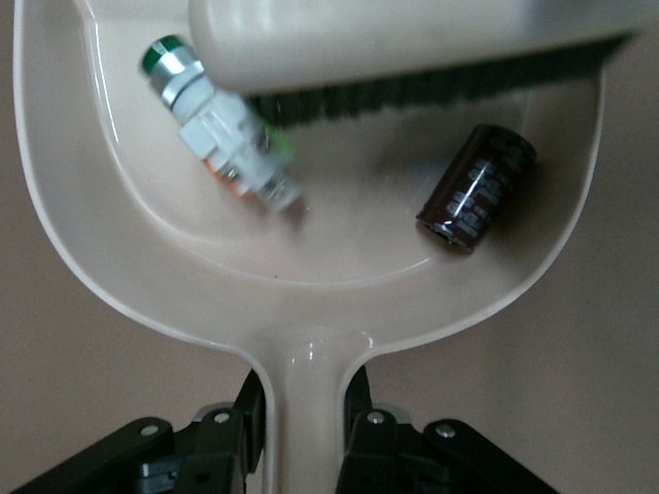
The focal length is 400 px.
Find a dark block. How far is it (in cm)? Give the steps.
Location: (476, 187)
Endpoints: (441, 236), (513, 131)
Size in pixels = sqrt((513 - 441)^2 + (236 - 131)^2) = 127 px
Physical size: about 5.5 cm
Depth = focal length * physical size / size in pixels = 400 * 5.5 / 127 = 17.3 cm
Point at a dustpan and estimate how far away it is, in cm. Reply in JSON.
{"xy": [125, 258], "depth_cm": 16.3}
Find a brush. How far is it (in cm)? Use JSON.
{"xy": [412, 42], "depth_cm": 12.8}
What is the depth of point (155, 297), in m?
0.154
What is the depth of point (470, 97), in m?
0.185
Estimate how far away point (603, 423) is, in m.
0.213
